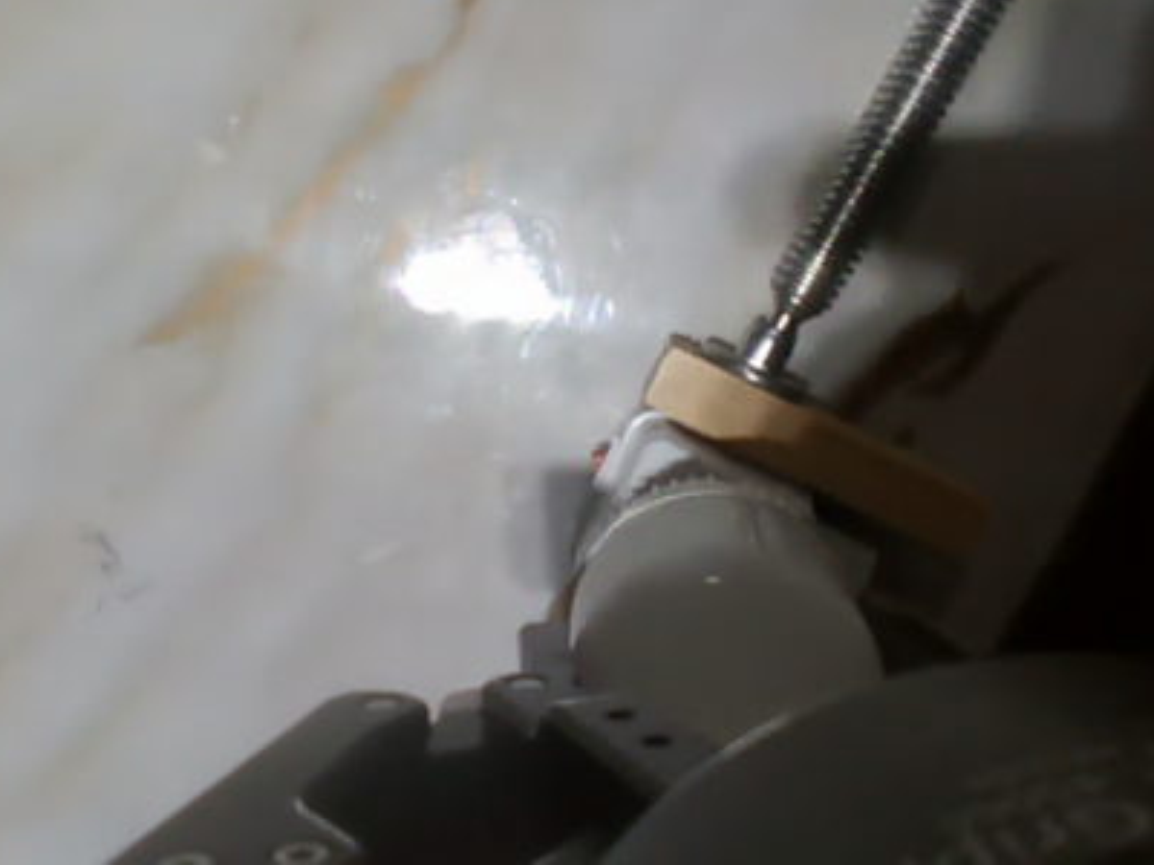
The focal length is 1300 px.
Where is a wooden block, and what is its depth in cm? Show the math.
Location: (768, 431)
Opposite edges: (655, 369), (975, 535)
Size in pixels = √((975 - 655)² + (535 - 369)²) = 360 px
Actual size ≈ 7.7 cm
Depth = focal length × actual size / size in pixels = 1300 × 7.7 / 360 = 27.8 cm
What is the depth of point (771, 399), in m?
0.284
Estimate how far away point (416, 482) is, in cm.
31.8
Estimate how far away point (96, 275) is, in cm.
32.2
